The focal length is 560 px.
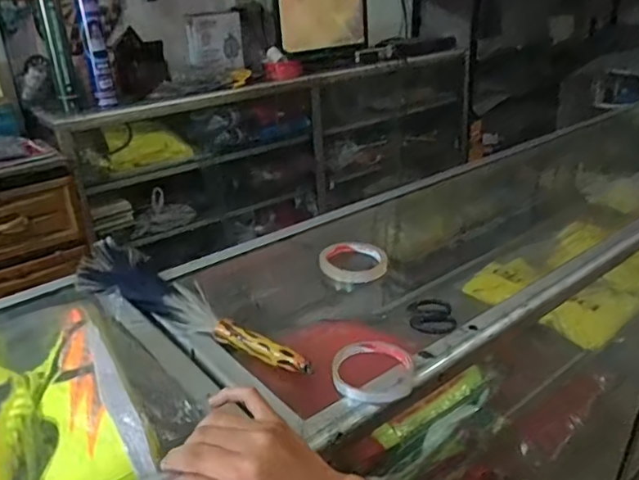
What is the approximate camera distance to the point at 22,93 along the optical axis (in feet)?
5.995

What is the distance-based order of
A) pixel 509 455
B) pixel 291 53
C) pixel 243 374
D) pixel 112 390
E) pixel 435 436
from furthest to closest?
pixel 291 53, pixel 509 455, pixel 435 436, pixel 243 374, pixel 112 390

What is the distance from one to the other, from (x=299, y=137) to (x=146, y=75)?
66.8 centimetres

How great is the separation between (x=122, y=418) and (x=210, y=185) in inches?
70.65

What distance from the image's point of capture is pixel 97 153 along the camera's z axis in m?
1.893

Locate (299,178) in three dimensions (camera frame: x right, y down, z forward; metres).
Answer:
(-0.085, -0.264, 2.434)

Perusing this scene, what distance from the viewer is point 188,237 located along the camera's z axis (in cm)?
229.0

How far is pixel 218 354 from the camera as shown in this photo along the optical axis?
1.981 feet

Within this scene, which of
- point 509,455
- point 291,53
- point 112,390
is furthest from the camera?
point 291,53

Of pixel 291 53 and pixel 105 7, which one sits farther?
pixel 291 53

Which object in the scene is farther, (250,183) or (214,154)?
(250,183)

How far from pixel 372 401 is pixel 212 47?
6.362 ft

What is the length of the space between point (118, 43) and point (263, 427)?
1.942 metres

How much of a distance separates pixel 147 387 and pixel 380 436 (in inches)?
11.99

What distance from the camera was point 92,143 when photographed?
6.191 ft

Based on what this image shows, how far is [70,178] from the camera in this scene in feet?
5.347

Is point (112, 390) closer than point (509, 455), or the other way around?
point (112, 390)

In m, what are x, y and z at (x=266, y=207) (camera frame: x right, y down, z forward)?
(-0.217, -0.132, 2.295)

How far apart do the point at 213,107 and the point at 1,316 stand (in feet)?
4.786

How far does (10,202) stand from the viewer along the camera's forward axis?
5.080 ft

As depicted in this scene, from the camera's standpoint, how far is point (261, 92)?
217.6cm

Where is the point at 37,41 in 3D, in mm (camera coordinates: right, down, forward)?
(-935, -657, 1857)

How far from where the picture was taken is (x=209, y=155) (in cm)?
209.9
